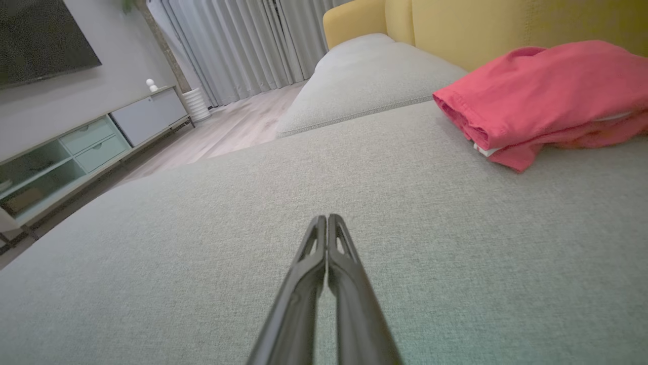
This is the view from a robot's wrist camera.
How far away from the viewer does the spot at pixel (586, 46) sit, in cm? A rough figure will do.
Somewhere near 23 cm.
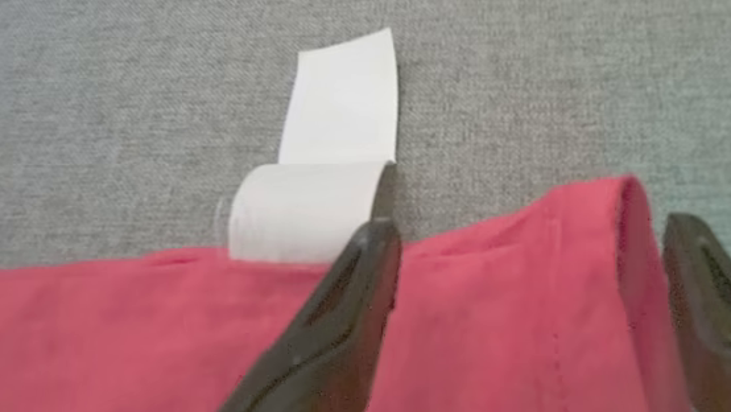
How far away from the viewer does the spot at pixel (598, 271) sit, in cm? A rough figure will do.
Somewhere near 10 cm.
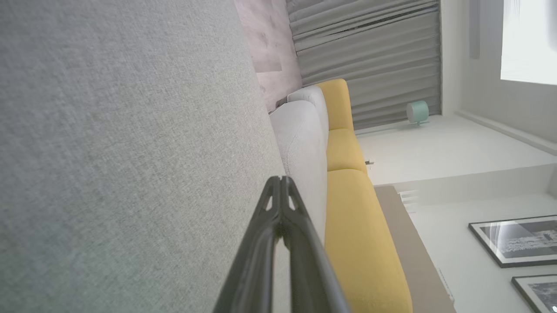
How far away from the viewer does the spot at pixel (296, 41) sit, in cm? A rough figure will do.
Somewhere near 325 cm.
